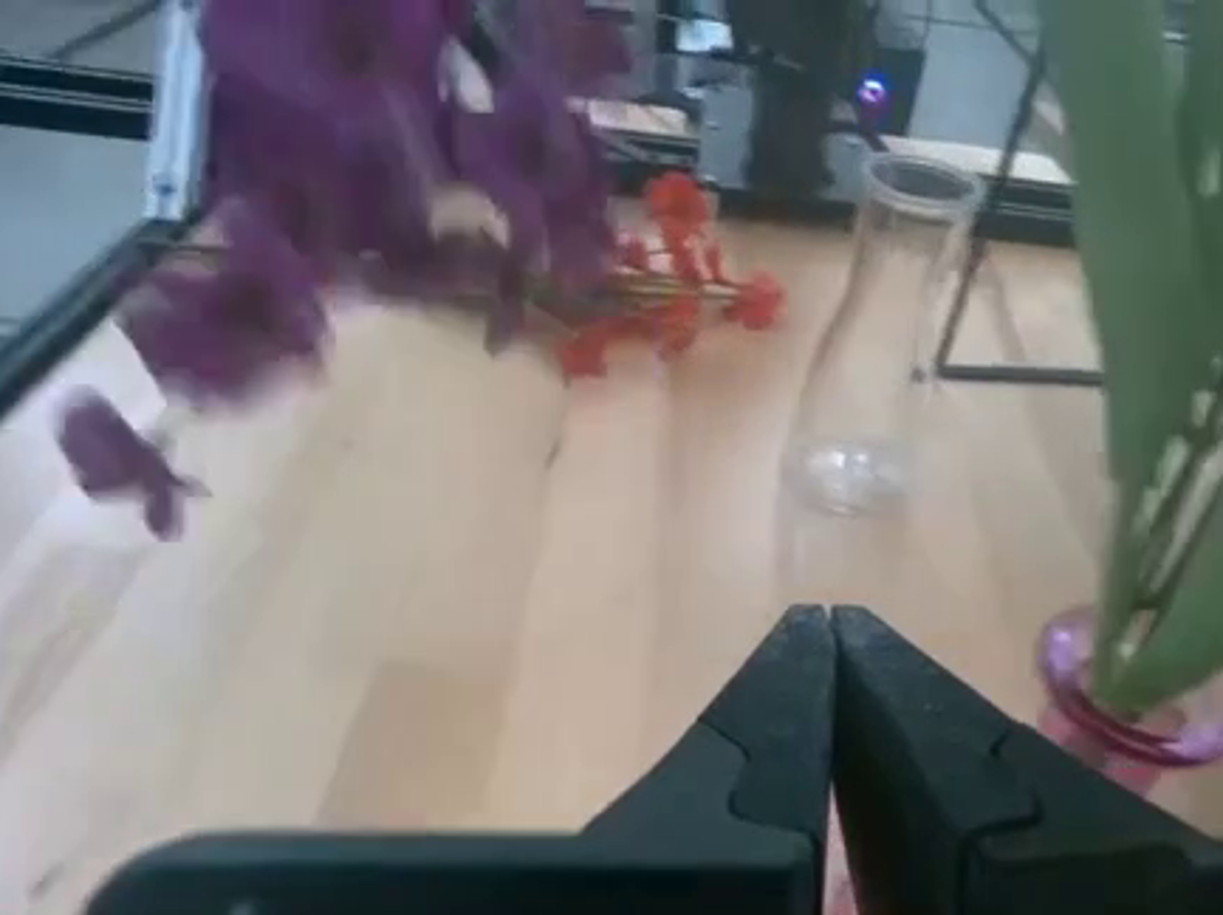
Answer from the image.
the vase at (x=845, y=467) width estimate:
46 mm
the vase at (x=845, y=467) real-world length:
152 mm
